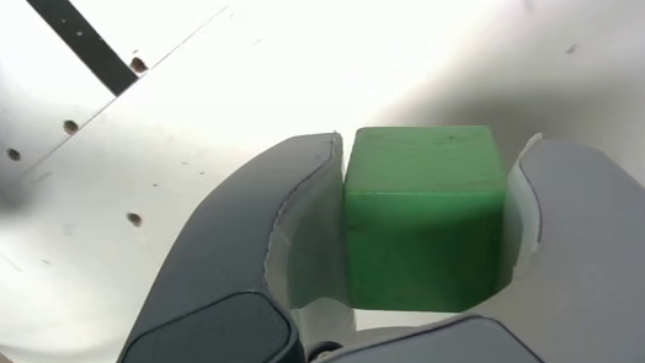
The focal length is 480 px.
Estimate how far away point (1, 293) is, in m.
0.368
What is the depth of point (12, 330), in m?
0.391
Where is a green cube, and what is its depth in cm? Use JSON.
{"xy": [405, 195], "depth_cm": 11.1}
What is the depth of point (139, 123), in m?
0.268
